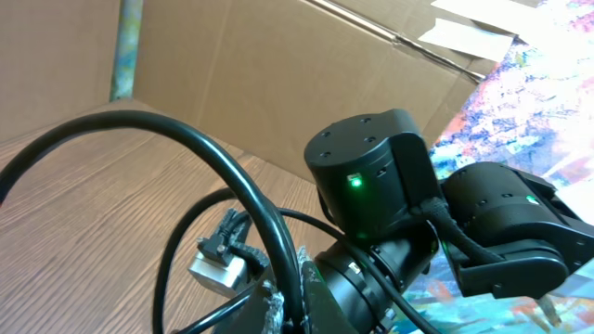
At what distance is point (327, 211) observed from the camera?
0.219 metres

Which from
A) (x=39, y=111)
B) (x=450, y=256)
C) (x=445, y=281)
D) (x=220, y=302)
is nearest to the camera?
(x=450, y=256)

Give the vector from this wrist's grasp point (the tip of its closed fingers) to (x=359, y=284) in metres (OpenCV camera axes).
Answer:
(0.039, 0.038, 0.089)

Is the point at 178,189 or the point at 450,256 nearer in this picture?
the point at 450,256

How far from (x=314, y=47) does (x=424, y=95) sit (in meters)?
0.285

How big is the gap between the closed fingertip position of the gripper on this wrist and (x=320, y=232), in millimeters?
648

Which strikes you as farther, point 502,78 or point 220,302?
point 502,78

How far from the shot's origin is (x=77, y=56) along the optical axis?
0.656 m

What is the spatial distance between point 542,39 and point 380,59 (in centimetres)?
32.9

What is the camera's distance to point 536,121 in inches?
27.70

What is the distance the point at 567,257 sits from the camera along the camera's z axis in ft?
0.573

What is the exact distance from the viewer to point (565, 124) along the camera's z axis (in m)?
0.692

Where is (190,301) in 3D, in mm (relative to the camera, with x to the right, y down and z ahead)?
(-169, 212, 474)

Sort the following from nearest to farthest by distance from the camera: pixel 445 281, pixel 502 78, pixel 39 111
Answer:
pixel 39 111 < pixel 502 78 < pixel 445 281

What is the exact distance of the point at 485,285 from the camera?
0.176m

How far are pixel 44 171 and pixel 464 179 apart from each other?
688mm

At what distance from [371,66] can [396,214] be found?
60.2 centimetres

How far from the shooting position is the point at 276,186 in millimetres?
807

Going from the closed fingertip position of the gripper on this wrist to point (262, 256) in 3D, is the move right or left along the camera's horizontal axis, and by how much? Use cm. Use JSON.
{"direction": "left", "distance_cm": 2.6}

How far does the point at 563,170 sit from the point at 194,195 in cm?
88.9

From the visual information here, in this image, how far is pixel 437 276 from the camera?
97.9 centimetres

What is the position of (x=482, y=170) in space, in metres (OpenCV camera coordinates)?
(0.131, 0.002, 0.213)

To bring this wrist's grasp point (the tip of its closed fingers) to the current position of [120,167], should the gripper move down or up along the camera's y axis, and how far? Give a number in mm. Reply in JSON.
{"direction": "up", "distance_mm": 34}

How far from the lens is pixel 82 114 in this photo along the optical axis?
2.403 ft

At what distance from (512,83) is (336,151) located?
28.00 inches

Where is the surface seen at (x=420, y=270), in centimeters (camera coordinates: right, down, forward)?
(8.4, 7.1, 20.6)

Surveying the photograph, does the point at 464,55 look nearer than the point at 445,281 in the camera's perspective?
Yes
